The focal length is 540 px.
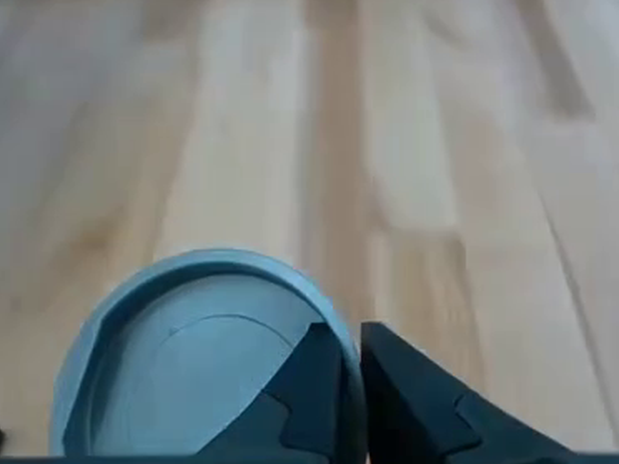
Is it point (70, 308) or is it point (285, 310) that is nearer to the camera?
point (285, 310)

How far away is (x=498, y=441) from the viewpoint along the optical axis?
61 millimetres

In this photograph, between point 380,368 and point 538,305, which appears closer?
point 380,368

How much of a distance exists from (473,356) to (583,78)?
202 mm

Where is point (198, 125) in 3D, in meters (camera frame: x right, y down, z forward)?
(-0.068, -0.065, 0.334)

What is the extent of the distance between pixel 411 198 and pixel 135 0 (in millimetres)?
295

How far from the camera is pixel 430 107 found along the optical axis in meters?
0.33

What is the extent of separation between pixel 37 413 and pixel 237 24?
11.60 inches

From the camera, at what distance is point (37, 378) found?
0.773 feet

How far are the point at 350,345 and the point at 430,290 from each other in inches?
6.31

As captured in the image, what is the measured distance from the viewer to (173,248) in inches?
10.84

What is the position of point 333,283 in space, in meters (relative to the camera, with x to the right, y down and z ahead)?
(0.011, 0.025, 0.255)

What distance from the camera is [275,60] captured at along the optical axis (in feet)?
1.20

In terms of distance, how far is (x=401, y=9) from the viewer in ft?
1.29

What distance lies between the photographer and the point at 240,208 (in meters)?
0.29

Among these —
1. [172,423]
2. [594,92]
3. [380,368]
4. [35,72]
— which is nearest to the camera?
[380,368]

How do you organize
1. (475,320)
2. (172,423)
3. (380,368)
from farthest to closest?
(475,320), (172,423), (380,368)

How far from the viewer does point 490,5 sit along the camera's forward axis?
0.39 metres

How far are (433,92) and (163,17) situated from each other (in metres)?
0.22

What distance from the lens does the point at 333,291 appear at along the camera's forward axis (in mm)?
252

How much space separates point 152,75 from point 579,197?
276 mm

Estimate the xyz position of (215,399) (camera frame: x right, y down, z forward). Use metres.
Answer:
(-0.019, 0.035, 0.110)

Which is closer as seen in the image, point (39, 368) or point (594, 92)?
point (39, 368)
